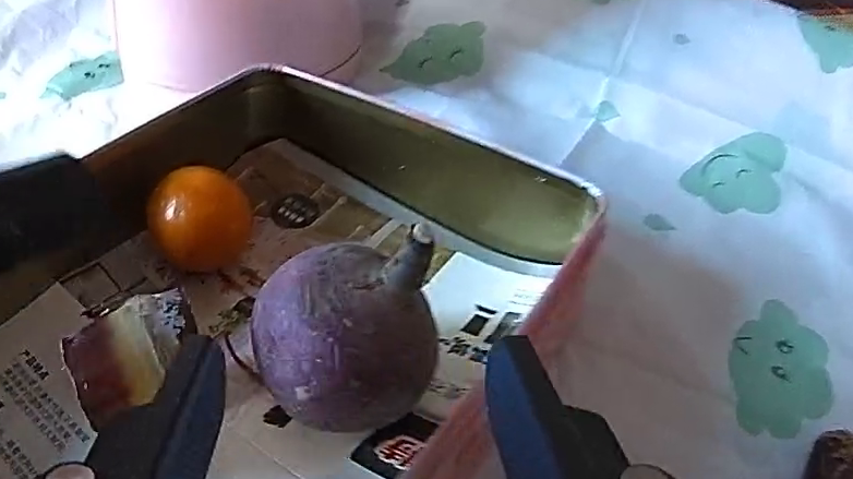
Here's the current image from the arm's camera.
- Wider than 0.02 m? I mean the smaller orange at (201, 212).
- yes
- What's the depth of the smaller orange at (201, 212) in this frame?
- 0.217 m
